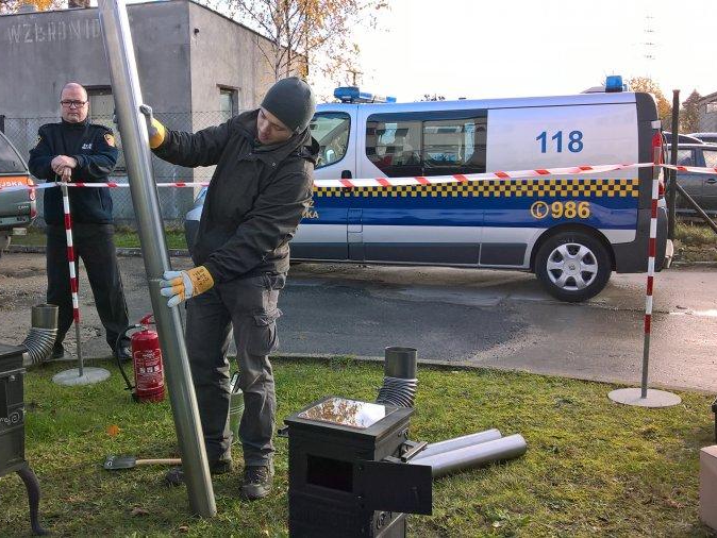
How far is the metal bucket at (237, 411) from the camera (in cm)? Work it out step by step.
Endpoints: (237, 370), (236, 441)
Actual size ≈ 40.1 cm
Size in the image = √((237 − 236)² + (441 − 370)²) = 71 px
Focal length ≈ 770 px
Depth = focal length × actual size / size in the image = 770 × 40.1 / 71 = 434.9 cm
